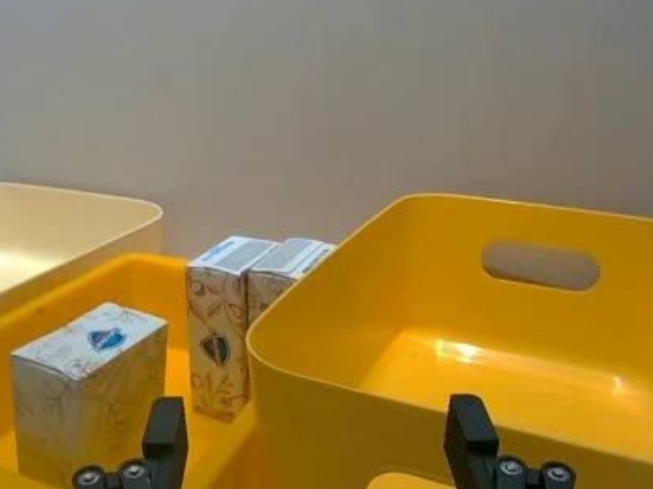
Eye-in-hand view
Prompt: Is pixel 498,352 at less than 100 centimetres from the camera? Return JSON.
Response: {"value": true}

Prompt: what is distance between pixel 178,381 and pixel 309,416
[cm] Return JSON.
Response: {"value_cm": 23.1}

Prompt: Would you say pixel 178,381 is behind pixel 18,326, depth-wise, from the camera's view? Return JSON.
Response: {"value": true}

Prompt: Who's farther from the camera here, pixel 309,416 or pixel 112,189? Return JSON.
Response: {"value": "pixel 112,189"}

